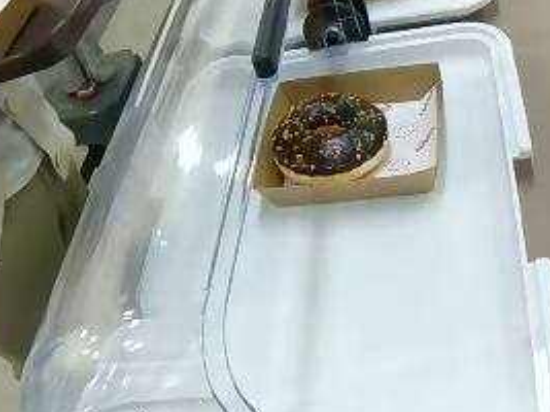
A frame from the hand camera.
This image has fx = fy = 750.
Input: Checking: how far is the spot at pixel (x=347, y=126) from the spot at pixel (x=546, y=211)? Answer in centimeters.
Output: 16.7 centimetres.
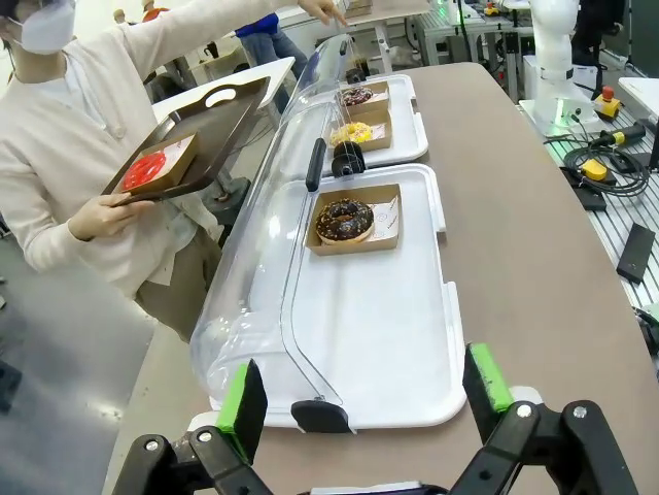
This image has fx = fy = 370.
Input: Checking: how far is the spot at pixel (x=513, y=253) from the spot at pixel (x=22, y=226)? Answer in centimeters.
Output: 83.6 centimetres.
